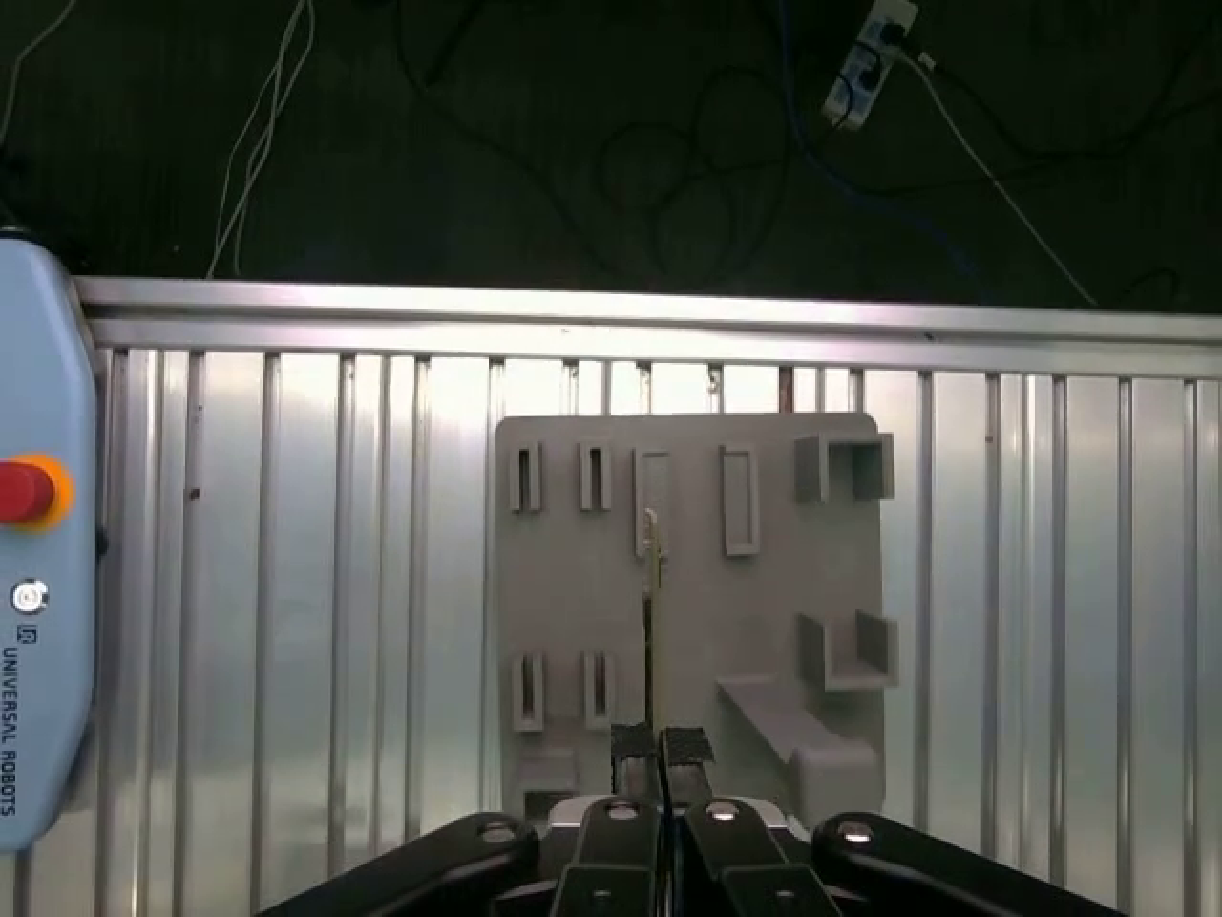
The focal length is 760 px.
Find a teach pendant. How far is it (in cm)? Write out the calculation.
Location: (41, 574)
Edge pixels: (49, 255), (49, 828)
Apparent span = 828 - 255 = 573 px
Real span ~ 27.9 cm
Distance from the camera = focal length * real span / apparent span = 760 * 27.9 / 573 = 37.0 cm
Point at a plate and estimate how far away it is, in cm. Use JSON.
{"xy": [575, 595], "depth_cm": 40.1}
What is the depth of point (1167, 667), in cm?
42.7
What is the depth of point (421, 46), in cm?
123.7
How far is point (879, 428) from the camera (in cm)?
42.1
